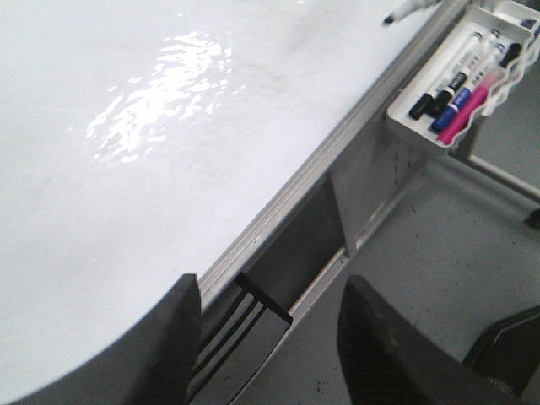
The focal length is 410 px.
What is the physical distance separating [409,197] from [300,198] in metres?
0.939

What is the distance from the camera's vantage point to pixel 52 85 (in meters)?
0.250

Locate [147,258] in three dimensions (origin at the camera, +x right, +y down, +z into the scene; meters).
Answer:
(-0.085, 0.050, 0.287)

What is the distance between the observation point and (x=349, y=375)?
10.3 centimetres

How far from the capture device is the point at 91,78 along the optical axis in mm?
258

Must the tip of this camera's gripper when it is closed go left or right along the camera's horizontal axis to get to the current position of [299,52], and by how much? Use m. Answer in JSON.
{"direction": "right", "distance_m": 0.022}

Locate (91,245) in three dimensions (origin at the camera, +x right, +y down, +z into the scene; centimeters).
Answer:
(-11.6, 3.8, 27.0)

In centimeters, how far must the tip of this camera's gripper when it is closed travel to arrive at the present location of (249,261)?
20.6

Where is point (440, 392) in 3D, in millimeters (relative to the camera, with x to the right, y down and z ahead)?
(26, 32, 65)

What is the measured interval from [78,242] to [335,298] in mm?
935

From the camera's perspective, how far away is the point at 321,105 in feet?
1.084

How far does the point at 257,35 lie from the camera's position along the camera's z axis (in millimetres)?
301

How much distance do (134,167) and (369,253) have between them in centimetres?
96.5

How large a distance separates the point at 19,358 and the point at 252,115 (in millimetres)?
219

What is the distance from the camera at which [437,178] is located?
1.197m

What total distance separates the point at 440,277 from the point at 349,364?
3.543 feet

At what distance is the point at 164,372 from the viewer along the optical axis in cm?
7.9

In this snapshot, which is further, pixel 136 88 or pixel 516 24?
pixel 516 24

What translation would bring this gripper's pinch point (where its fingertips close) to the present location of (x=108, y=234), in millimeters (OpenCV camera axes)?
(-106, -1, 158)

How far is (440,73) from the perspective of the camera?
515 millimetres

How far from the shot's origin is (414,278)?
1092mm

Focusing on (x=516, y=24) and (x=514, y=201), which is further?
(x=514, y=201)

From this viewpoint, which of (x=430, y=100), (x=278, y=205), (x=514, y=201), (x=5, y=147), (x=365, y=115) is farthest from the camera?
(x=514, y=201)

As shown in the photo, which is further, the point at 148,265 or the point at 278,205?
the point at 278,205

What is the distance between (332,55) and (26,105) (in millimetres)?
216

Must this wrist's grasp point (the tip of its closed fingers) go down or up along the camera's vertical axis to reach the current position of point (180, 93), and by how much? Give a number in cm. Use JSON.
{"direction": "up", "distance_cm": 9.6}

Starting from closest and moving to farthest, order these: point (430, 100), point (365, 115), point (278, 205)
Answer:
point (278, 205) → point (365, 115) → point (430, 100)
